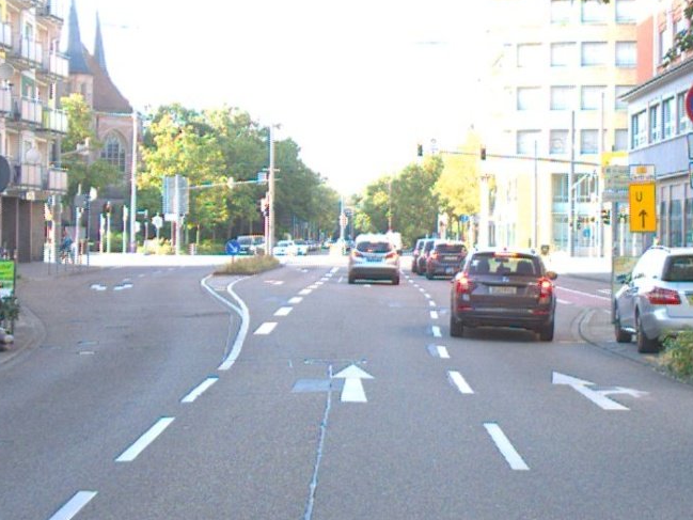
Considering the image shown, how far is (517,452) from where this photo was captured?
12.3 m

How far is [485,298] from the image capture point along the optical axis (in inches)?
1081

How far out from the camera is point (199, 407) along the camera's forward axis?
15.5m

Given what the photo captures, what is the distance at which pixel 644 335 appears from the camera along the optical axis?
82.2ft

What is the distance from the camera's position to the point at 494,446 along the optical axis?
12591mm

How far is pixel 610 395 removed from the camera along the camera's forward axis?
17028mm

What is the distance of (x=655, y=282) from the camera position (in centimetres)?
2445

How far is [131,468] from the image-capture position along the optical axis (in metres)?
11.6
